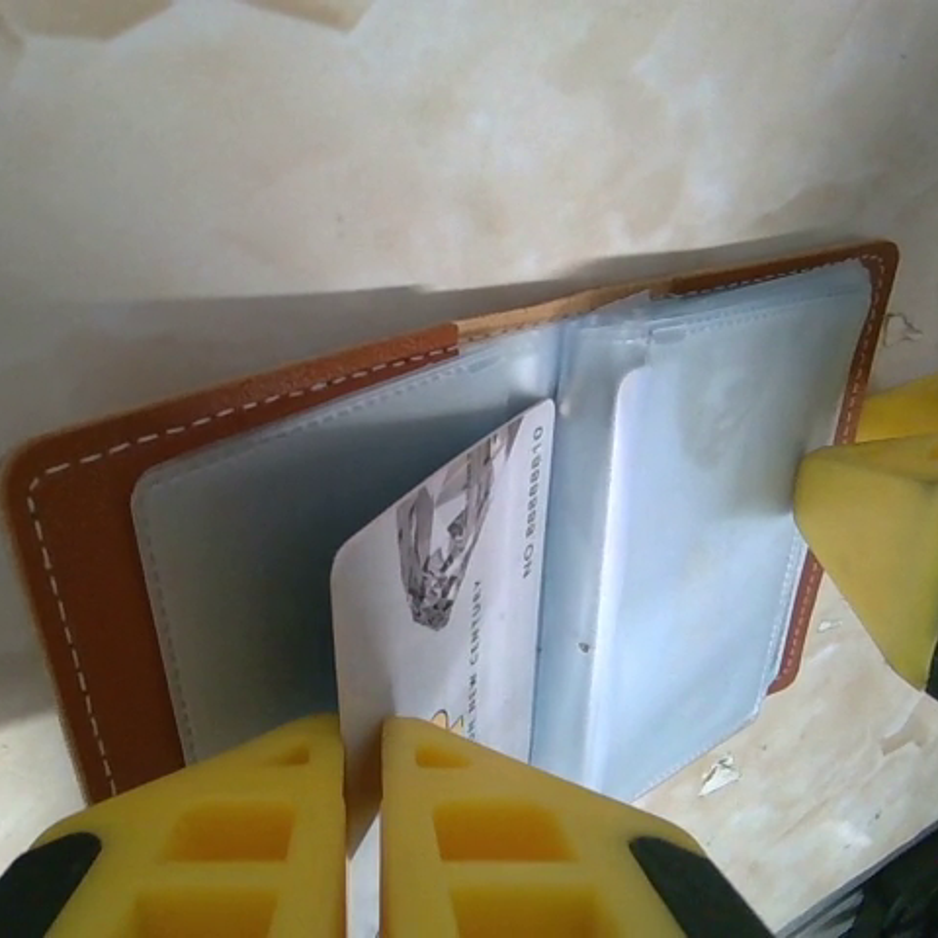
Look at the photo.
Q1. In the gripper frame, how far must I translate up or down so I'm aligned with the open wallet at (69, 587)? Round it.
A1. Shift 0.02 m up.

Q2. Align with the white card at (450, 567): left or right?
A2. Confirmed: right.

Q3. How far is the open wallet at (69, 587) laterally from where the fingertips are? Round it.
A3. 0.03 m left, roughly.

